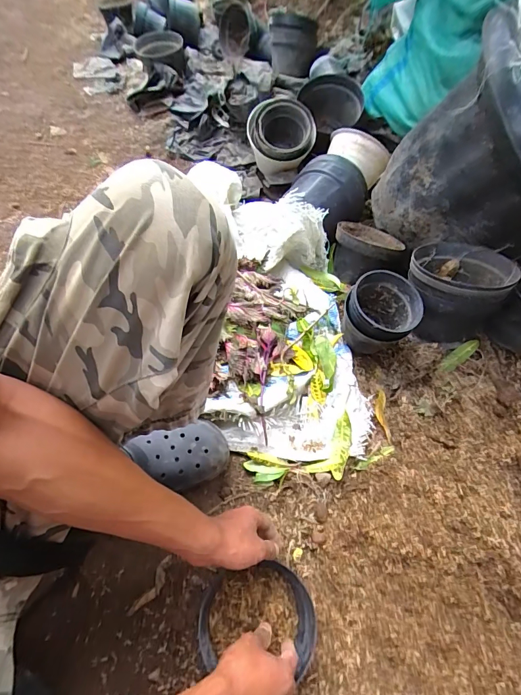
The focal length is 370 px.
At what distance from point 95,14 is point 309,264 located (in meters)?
1.402

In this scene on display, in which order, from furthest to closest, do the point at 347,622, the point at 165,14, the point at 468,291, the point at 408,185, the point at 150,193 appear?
the point at 165,14 > the point at 408,185 > the point at 468,291 > the point at 347,622 > the point at 150,193

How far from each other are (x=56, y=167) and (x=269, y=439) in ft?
3.082

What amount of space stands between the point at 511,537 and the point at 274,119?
3.302ft

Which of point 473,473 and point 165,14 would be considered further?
point 165,14

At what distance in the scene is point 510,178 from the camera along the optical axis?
0.587 meters

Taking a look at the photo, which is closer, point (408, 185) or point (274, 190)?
point (408, 185)

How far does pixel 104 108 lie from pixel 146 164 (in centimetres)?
116.0

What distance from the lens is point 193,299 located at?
0.284m

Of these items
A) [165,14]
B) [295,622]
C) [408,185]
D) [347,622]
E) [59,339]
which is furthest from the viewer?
[165,14]

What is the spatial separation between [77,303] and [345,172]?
76.6 cm

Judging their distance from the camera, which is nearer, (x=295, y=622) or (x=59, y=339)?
(x=59, y=339)

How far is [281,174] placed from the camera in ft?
3.289

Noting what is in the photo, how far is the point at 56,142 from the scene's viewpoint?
3.545 ft

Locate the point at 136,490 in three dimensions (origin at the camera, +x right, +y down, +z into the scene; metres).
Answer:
(-0.113, 0.131, 0.336)

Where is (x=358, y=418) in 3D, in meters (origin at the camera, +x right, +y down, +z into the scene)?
(0.175, 0.128, 0.660)

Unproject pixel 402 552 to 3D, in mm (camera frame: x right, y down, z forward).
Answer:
(216, 312, 560)

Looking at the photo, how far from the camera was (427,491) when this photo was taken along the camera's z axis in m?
0.589

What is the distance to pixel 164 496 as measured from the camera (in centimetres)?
36.0

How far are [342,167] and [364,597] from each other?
2.771ft

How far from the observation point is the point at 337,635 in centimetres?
54.5

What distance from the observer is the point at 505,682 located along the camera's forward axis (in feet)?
1.577

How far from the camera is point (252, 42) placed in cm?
114.7
